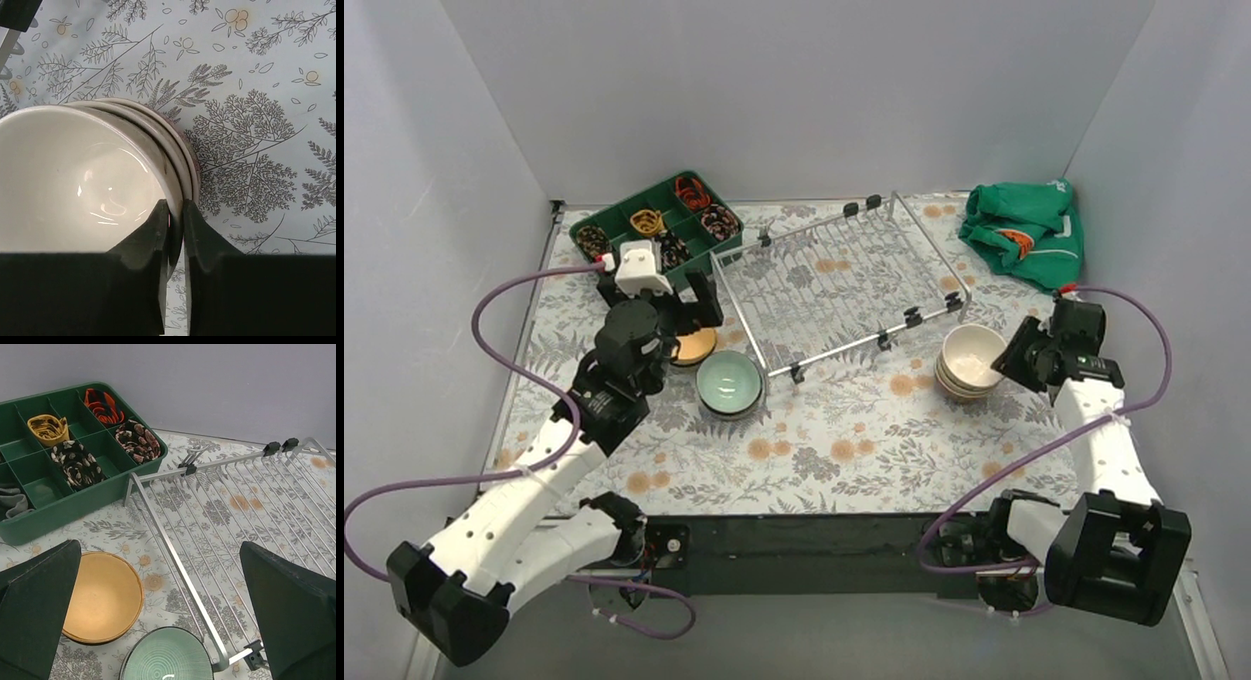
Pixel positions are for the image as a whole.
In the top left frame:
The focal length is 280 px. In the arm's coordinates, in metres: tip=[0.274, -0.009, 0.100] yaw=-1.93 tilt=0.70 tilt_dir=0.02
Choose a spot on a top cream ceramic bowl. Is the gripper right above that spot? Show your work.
Top cream ceramic bowl: pixel (61, 175)
Where the gripper would land: (210, 171)
Error right in the picture ≈ -0.083 m
Error up in the picture ≈ 0.008 m
Picture right, in the arm's axes = (cos(yaw), sin(yaw)) = (cos(-1.93), sin(-1.93)) = (-0.352, -0.936)
Picture up, in the arm's axes = (-sin(yaw), cos(yaw)) = (0.936, -0.352)
Move = error right × picture right + error up × picture up = -0.083 × (-0.352, -0.936) + 0.008 × (0.936, -0.352) = (0.037, 0.075) m
Target = tip + move = (0.274, -0.009) + (0.037, 0.075) = (0.311, 0.066) m
Length of the move = √(0.037² + 0.075²) = 0.084 m
Lined up (within 0.02 m)? 0.084 ≥ 0.02, so no
